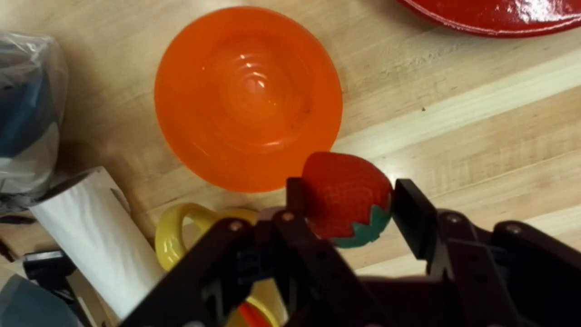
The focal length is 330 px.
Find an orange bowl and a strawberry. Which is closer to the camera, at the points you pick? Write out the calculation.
Orange bowl: at (195, 118), depth ≈ 25.5 cm
Strawberry: at (347, 195), depth ≈ 14.8 cm
Comparison: 14.8 < 25.5
Closer: strawberry
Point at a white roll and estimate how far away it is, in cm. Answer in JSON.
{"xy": [98, 240], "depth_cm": 26.4}
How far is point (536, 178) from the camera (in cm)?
28.0
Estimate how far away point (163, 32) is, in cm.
24.1
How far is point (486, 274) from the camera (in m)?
0.09
